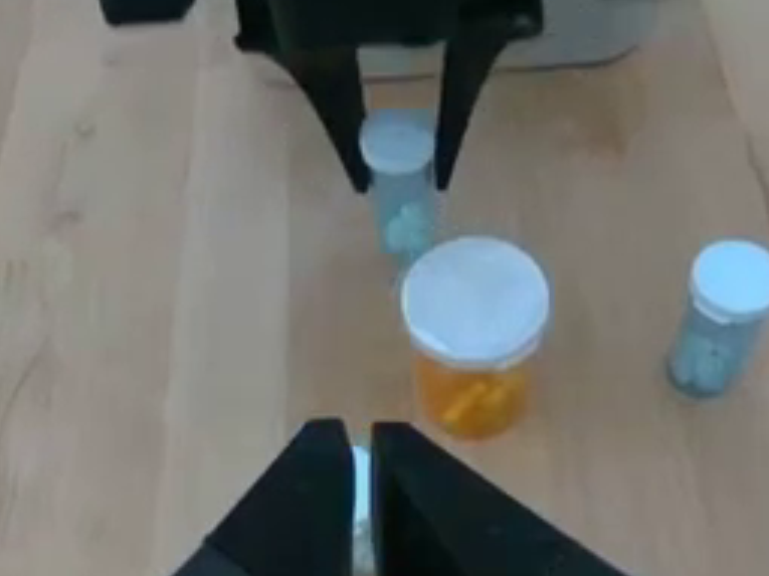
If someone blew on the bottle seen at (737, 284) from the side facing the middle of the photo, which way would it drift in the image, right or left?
Right.
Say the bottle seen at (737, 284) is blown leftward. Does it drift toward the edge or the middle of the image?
The middle.
